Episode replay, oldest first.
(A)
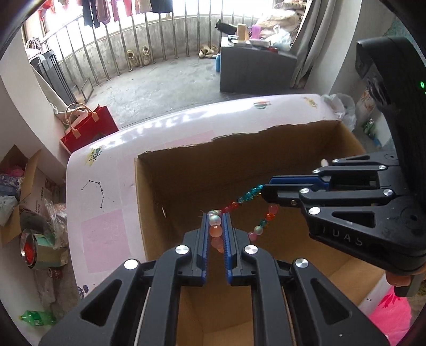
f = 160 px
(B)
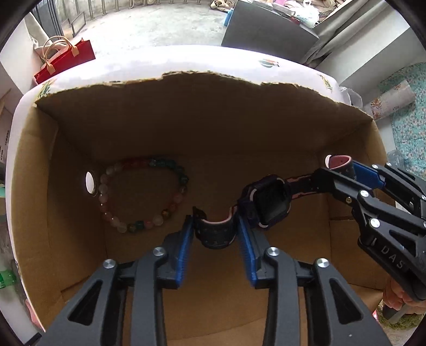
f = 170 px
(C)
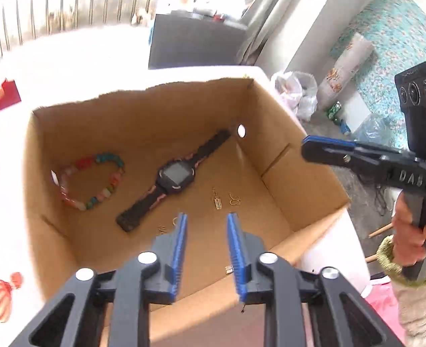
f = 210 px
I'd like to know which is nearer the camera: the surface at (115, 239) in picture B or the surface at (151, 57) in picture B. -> the surface at (115, 239) in picture B
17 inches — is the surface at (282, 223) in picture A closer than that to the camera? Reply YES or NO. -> YES
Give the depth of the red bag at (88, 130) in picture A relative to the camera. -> 29.4 inches
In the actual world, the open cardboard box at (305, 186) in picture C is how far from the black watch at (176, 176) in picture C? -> 6.4 inches
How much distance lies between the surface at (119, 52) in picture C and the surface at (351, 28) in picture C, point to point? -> 76.3 inches
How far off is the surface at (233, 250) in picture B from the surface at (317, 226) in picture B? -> 5.0 inches
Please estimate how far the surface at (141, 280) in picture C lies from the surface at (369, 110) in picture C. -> 77.2 inches
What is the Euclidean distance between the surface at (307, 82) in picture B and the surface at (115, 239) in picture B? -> 16.6 inches
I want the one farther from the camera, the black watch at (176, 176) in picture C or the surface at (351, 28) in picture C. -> the surface at (351, 28) in picture C
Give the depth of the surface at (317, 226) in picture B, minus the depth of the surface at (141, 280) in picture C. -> 5.1 inches
